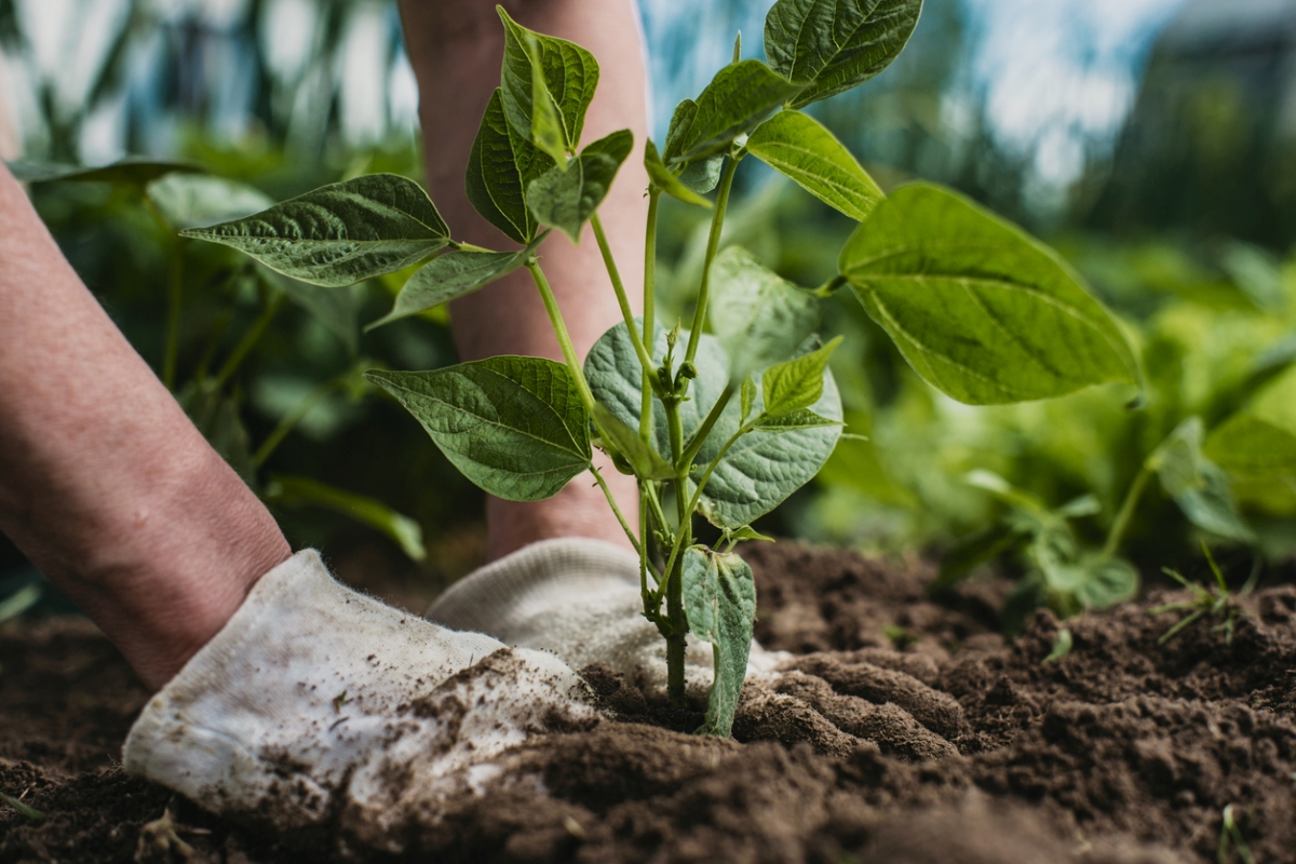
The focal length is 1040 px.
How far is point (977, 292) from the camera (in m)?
0.265
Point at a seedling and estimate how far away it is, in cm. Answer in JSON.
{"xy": [1204, 603], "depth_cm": 40.3}
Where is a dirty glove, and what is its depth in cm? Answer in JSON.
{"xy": [626, 643], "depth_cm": 39.3}
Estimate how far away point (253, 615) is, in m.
0.314
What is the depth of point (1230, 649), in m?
0.376
